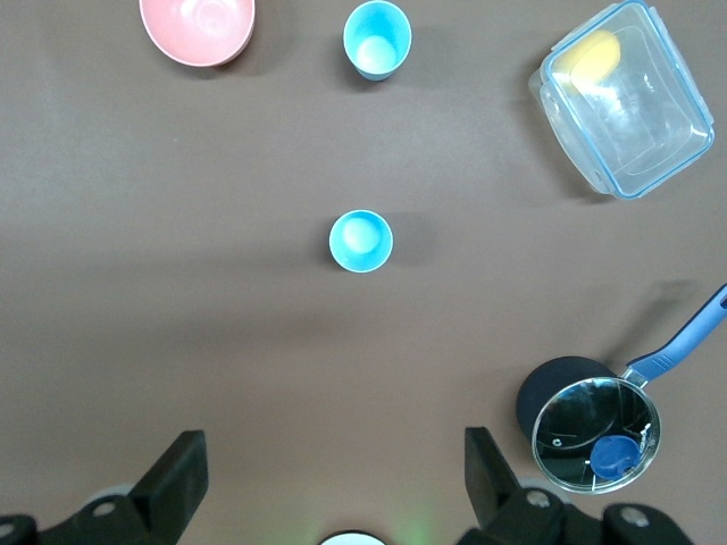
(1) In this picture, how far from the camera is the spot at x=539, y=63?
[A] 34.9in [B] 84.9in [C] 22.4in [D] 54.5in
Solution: C
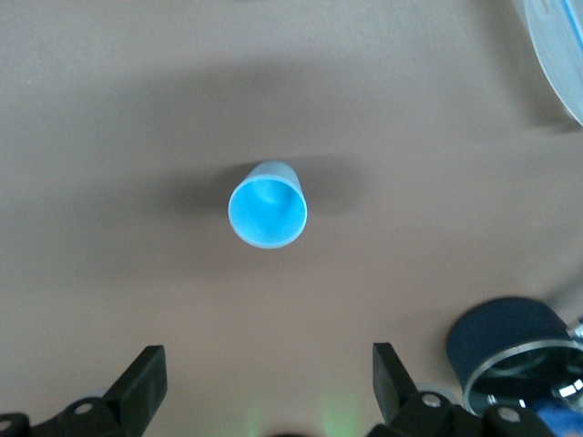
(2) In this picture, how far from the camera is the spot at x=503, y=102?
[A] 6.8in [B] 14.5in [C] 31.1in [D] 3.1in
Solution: B
